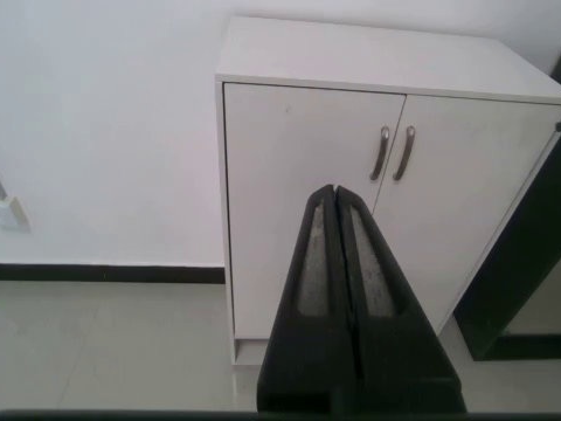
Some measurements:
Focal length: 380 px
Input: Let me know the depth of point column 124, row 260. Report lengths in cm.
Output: 90.5 centimetres or so.
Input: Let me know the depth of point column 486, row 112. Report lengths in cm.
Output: 43.2 centimetres or so.
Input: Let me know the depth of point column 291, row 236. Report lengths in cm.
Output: 55.0 centimetres or so.
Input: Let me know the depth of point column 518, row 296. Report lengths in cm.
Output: 68.2 centimetres or so.
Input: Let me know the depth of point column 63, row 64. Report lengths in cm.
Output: 61.9 centimetres or so.
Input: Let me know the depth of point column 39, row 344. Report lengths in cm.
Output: 83.1 centimetres or so.
